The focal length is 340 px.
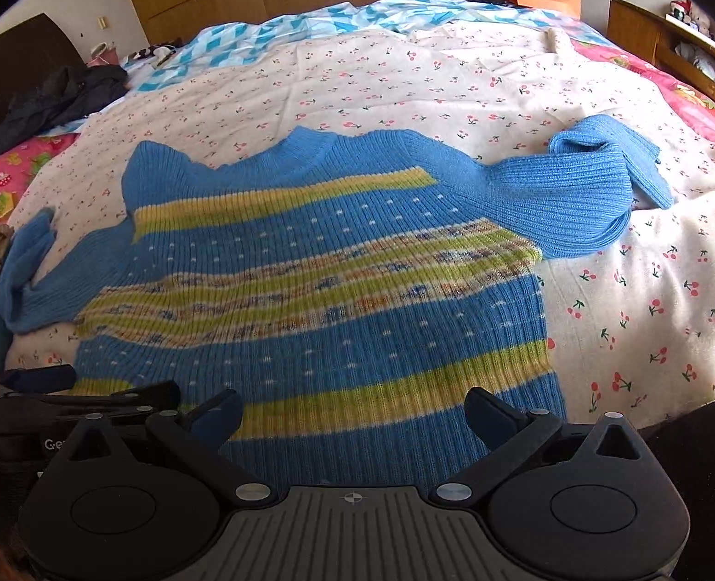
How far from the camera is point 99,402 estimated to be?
0.350ft

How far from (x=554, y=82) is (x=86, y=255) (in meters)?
0.61

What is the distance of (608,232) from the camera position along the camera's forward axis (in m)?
0.20

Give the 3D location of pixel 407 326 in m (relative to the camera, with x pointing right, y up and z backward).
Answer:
(0.027, -0.019, -0.185)

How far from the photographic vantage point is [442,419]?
0.16 metres

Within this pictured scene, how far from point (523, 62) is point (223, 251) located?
0.49 meters

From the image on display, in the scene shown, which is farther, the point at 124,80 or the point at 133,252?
the point at 124,80

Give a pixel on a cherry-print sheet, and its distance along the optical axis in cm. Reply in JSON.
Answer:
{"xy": [630, 313], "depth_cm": 18.2}

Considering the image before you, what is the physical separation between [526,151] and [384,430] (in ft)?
0.86

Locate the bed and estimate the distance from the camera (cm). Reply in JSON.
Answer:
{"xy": [445, 83], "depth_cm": 38.1}

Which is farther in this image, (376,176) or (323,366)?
(376,176)

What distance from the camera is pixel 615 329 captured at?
17.7 centimetres

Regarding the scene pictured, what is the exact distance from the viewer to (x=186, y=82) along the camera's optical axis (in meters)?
0.56

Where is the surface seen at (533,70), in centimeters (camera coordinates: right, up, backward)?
(25.2, 32.2, -37.1)

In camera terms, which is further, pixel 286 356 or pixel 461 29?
pixel 461 29

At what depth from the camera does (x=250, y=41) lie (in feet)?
2.38

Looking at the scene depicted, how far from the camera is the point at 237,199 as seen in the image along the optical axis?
24.2cm

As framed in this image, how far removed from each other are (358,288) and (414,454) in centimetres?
10.0

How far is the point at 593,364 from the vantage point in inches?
6.60
